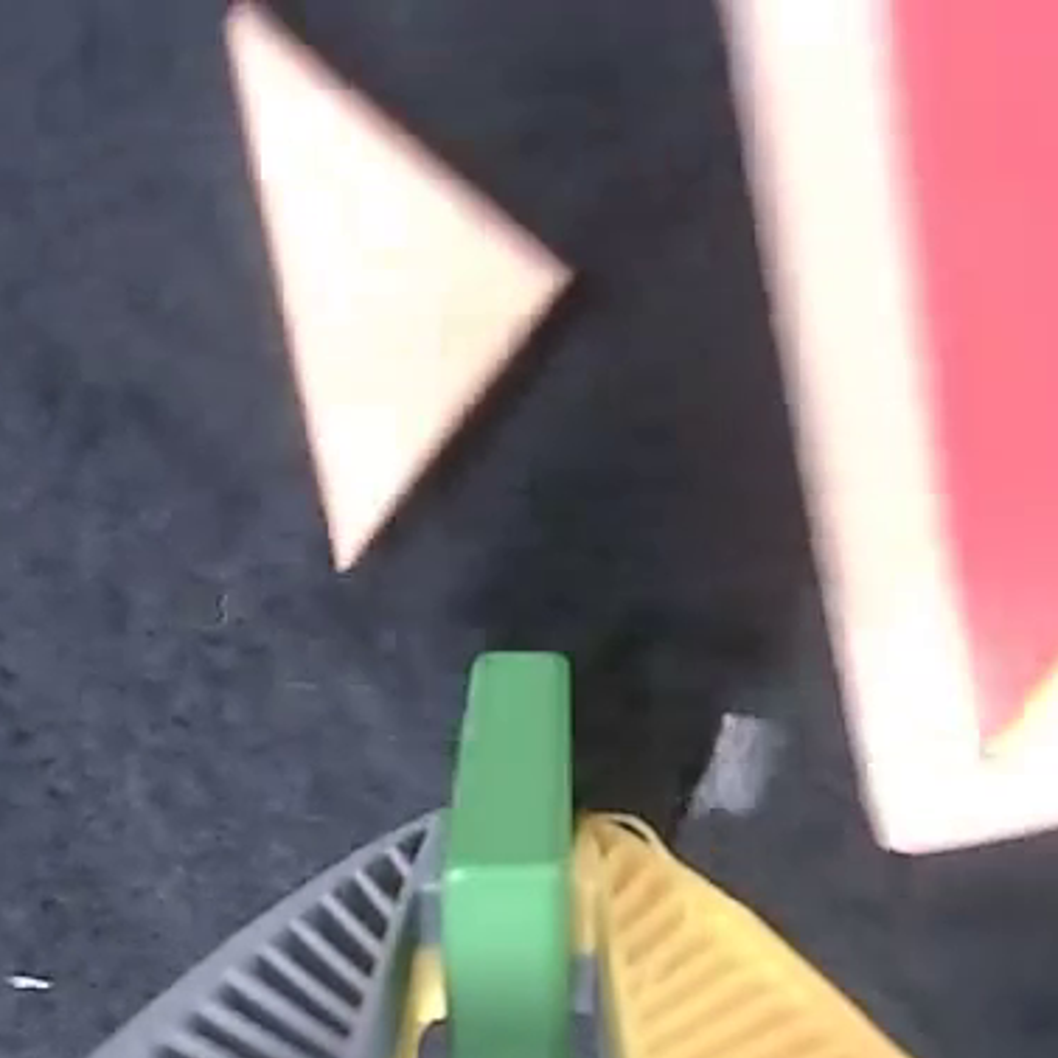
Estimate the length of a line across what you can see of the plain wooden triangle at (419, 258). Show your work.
True size ≈ 2.4 cm
Edges: (275, 289), (531, 236)
Apparent size = √((531 - 275)² + (289 - 236)²) = 261 px
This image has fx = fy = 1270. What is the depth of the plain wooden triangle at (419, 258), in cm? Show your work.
Distance from the camera = focal length × true size / apparent size = 1270 × 2.4 / 261 = 11.7 cm
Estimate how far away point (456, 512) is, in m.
0.13
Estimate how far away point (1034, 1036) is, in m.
0.16
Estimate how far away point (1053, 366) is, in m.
0.12
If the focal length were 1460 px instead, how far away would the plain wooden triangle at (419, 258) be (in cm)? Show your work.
Distance from the camera = focal length × true size / apparent size = 1460 × 2.4 / 261 = 13.4 cm
